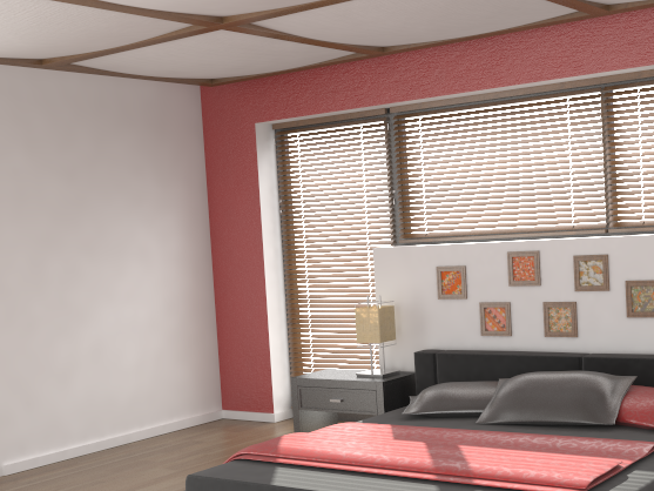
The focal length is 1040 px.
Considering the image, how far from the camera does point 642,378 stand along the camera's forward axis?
17.7 feet

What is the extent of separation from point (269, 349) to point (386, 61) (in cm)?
216

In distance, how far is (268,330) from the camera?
288 inches

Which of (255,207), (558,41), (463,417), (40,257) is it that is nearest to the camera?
(463,417)

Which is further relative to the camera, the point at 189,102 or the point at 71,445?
the point at 189,102

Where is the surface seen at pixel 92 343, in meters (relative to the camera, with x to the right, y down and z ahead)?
(-1.51, 0.63, 6.69)

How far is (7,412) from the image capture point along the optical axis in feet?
20.2

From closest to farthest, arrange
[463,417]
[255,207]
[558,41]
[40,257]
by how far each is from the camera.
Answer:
[463,417] → [558,41] → [40,257] → [255,207]

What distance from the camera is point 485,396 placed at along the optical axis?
5411 millimetres

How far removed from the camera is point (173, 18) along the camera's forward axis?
4.95 m

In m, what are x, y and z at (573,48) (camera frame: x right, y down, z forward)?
(1.37, -1.09, 5.86)

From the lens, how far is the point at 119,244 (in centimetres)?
692

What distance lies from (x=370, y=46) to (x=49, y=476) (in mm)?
3128

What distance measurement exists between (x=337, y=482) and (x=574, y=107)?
2915 mm

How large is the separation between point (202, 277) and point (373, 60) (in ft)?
6.67

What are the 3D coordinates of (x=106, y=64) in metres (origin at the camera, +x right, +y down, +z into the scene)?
(-1.28, -1.05, 6.10)

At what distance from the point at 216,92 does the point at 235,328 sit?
169 centimetres

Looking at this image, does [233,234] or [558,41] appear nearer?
[558,41]

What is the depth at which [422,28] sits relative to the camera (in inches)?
210

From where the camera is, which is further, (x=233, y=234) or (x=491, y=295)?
(x=233, y=234)

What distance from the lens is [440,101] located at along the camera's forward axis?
657 centimetres

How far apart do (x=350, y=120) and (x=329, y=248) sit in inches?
35.2

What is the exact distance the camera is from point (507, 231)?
634 cm
